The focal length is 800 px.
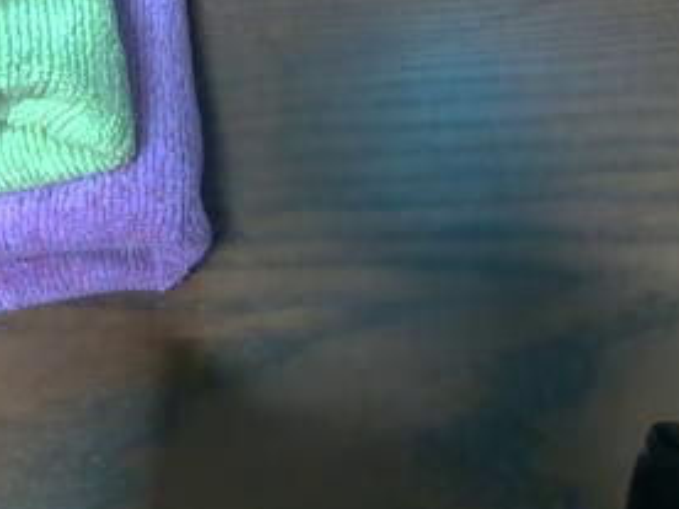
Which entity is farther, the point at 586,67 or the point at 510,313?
the point at 586,67

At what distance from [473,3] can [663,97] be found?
0.05 m

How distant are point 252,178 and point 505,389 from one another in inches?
3.01

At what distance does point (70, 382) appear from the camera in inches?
7.06

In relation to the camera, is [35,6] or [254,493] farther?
[254,493]

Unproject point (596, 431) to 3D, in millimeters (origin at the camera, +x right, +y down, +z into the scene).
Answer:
(52, 36, 174)

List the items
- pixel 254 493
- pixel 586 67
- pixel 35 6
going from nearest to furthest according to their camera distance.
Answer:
pixel 35 6
pixel 254 493
pixel 586 67

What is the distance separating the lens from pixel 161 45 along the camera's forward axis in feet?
0.59

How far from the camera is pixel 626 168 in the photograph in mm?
196

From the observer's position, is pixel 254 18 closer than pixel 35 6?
No

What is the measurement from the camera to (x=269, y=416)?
0.18 m

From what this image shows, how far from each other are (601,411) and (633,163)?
0.198 feet

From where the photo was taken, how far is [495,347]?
0.18 metres

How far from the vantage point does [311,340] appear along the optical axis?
18.2 centimetres

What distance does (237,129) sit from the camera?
0.666 ft

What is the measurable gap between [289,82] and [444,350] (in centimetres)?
8.0

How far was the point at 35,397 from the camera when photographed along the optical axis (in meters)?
0.18

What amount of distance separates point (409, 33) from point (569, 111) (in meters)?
0.05

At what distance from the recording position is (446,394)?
6.96 inches

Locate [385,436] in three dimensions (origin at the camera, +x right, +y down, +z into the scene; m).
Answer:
(0.009, 0.038, 0.174)

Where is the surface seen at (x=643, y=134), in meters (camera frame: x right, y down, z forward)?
(0.073, -0.030, 0.200)

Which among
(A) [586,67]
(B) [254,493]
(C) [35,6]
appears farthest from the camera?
(A) [586,67]

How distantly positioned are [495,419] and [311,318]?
0.04m
